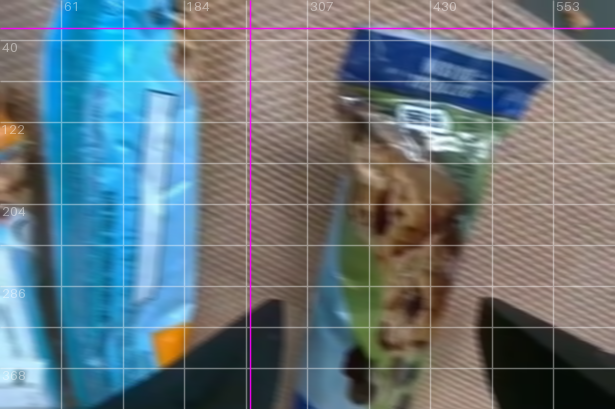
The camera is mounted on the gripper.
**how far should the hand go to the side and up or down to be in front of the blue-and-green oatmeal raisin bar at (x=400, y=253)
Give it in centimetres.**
Go 0.2 centimetres right and 2.2 centimetres up.

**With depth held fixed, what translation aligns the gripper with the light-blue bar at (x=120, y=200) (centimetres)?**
The offset is 5.5 centimetres left and 3.3 centimetres up.

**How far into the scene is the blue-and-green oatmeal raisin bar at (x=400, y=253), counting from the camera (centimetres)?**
Somewhere near 8.9 centimetres.

